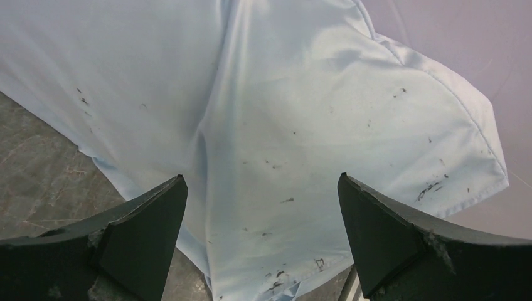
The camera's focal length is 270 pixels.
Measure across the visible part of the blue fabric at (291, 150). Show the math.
True size ≈ 45.2 cm
Opposite edges: (79, 150), (502, 150)
Apparent size = 502 - 79 = 423 px
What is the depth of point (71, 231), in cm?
7.6
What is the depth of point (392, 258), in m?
0.088
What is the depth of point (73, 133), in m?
0.340
